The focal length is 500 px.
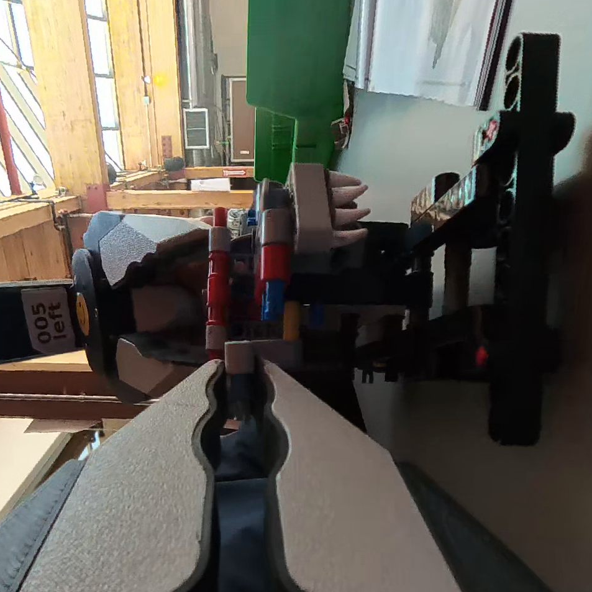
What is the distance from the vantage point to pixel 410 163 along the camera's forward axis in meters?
0.284

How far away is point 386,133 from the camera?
0.354 metres

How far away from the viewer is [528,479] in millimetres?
126

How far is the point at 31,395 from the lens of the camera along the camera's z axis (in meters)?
1.299

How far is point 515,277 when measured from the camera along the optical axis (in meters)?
0.114

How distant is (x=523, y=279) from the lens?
11.4 cm

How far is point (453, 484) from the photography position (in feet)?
0.579

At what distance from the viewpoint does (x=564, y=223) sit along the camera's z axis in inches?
5.08
